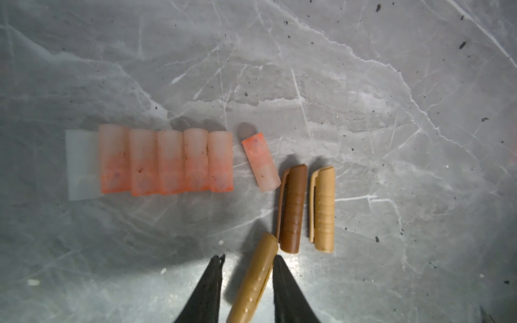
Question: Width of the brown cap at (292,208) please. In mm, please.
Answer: 17 mm

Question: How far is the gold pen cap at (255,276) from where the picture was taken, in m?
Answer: 0.122 m

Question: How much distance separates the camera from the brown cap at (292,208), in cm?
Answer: 12.6 cm

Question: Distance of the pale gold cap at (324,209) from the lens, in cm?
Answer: 13.0 cm

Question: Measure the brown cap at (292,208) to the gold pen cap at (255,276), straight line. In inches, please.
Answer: 1.9 in

